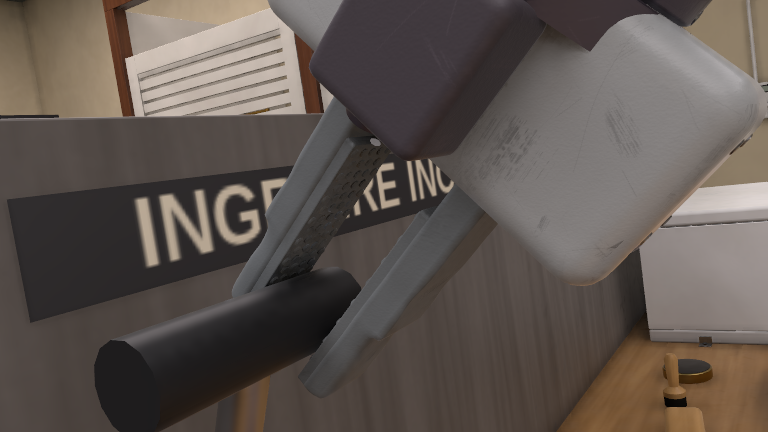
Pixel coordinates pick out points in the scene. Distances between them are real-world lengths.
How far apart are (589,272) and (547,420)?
96.2 cm

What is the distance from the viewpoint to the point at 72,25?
518.1cm

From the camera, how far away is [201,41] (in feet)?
9.266

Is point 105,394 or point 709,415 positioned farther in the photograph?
point 709,415

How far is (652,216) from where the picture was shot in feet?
0.404

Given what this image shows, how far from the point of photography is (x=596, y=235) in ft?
0.415

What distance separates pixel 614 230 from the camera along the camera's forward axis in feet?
0.410

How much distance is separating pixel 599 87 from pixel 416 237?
60 millimetres

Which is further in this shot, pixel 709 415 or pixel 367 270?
pixel 709 415

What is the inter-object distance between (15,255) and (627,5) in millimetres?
351

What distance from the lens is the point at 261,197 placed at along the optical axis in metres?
0.520

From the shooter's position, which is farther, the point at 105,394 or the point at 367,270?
the point at 367,270

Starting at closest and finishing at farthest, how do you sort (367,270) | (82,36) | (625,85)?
(625,85)
(367,270)
(82,36)

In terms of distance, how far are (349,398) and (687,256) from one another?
3.259 feet

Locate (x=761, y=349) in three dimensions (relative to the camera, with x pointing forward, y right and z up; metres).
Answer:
(1.263, 0.742, -0.263)

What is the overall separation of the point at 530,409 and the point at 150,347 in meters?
0.898

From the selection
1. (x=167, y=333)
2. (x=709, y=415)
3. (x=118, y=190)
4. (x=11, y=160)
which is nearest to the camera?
(x=167, y=333)

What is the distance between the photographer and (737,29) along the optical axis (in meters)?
2.725

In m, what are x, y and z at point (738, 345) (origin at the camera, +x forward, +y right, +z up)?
(1.304, 0.719, -0.263)

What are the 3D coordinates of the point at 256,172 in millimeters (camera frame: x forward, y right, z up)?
(518, -103, 35)

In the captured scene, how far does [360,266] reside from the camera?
0.628 m

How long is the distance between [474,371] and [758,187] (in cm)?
112.5

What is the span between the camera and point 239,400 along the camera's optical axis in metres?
0.177
